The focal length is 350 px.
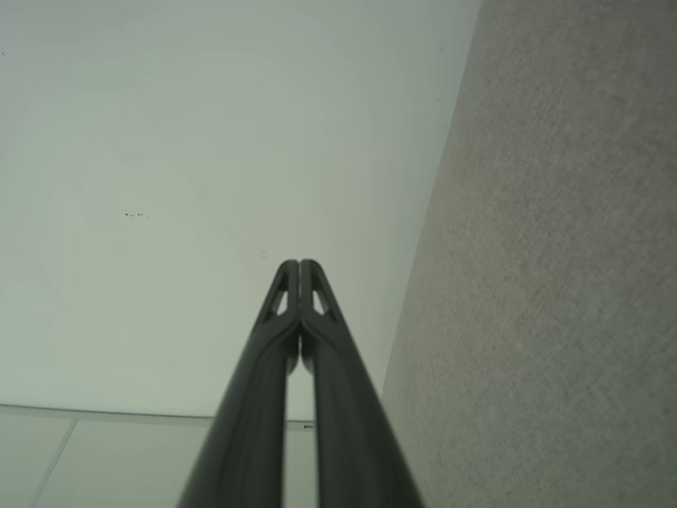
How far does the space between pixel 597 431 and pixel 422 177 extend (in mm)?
495

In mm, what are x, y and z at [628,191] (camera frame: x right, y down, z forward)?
(126, -27, 159)

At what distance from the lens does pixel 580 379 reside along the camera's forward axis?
0.607 ft

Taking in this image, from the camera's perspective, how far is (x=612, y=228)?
0.167 meters

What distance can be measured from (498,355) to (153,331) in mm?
718

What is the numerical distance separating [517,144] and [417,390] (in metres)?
0.296

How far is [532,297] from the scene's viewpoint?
0.220 m

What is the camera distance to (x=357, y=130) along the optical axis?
0.559 metres

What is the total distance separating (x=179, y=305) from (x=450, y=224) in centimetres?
58.7

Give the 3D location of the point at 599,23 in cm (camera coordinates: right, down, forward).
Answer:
(12.6, -11.1, 17.0)

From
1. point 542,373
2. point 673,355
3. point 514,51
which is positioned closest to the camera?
point 673,355

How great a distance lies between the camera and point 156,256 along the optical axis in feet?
2.087

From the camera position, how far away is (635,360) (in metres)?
0.157

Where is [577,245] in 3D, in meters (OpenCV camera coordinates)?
(0.122, -0.004, 0.188)

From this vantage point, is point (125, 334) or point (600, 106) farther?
point (125, 334)

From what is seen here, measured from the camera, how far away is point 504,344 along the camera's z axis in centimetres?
24.7

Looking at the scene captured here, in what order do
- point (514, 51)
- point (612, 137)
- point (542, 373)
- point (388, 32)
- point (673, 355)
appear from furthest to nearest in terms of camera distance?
point (388, 32) > point (514, 51) > point (542, 373) > point (612, 137) > point (673, 355)

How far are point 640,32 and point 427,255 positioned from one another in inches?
10.53

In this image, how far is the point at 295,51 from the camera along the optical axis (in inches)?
19.05

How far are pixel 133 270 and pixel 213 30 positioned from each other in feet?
1.521

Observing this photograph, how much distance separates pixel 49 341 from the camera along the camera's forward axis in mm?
736

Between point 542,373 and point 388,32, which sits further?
point 388,32
